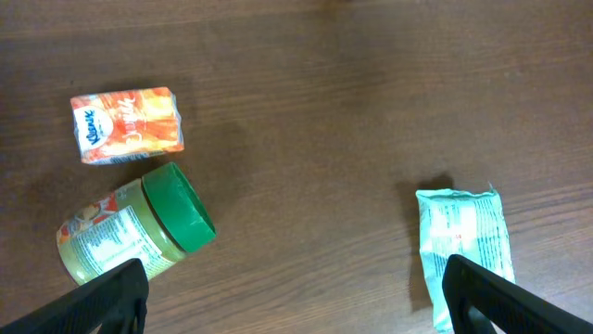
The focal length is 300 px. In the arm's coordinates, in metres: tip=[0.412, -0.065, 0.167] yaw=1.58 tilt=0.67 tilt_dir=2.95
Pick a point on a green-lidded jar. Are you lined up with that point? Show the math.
Green-lidded jar: at (146, 224)
Going straight down, the gripper lands at: (265, 245)
Offset right in the image ~ -0.079 m
Offset up in the image ~ 0.016 m
Image right, in the arm's axes = (cos(yaw), sin(yaw)) = (cos(1.58), sin(1.58)) = (-0.009, 1.000)
Image up, in the arm's axes = (-sin(yaw), cos(yaw)) = (-1.000, -0.009)
Move = offset right * image right + offset up * image up = -0.079 * (-0.009, 1.000) + 0.016 * (-1.000, -0.009) = (-0.015, -0.079) m
Goal = tip + move = (0.412, -0.065) + (-0.015, -0.079) = (0.397, -0.144) m
Distance to move = sqrt((-0.015)**2 + (-0.079)**2) = 0.080 m
Lined up (within 0.02 m)? 0.080 >= 0.02, so no
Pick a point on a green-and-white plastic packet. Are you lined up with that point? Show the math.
Green-and-white plastic packet: at (461, 219)
Going straight down, the gripper lands at: (265, 245)
Offset right in the image ~ 0.169 m
Offset up in the image ~ 0.022 m
Image right, in the arm's axes = (cos(yaw), sin(yaw)) = (cos(1.58), sin(1.58)) = (-0.009, 1.000)
Image up, in the arm's axes = (-sin(yaw), cos(yaw)) = (-1.000, -0.009)
Move = offset right * image right + offset up * image up = 0.169 * (-0.009, 1.000) + 0.022 * (-1.000, -0.009) = (-0.024, 0.169) m
Goal = tip + move = (0.412, -0.065) + (-0.024, 0.169) = (0.388, 0.104) m
Distance to move = sqrt((-0.024)**2 + 0.169**2) = 0.171 m
Lined up (within 0.02 m)? 0.171 >= 0.02, so no
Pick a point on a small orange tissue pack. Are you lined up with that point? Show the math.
Small orange tissue pack: at (126, 121)
Going straight down, the gripper lands at: (265, 245)
Offset right in the image ~ -0.114 m
Offset up in the image ~ 0.096 m
Image right, in the arm's axes = (cos(yaw), sin(yaw)) = (cos(1.58), sin(1.58)) = (-0.009, 1.000)
Image up, in the arm's axes = (-sin(yaw), cos(yaw)) = (-1.000, -0.009)
Move = offset right * image right + offset up * image up = -0.114 * (-0.009, 1.000) + 0.096 * (-1.000, -0.009) = (-0.095, -0.115) m
Goal = tip + move = (0.412, -0.065) + (-0.095, -0.115) = (0.317, -0.180) m
Distance to move = sqrt((-0.095)**2 + (-0.115)**2) = 0.149 m
Lined up (within 0.02 m)? 0.149 >= 0.02, so no
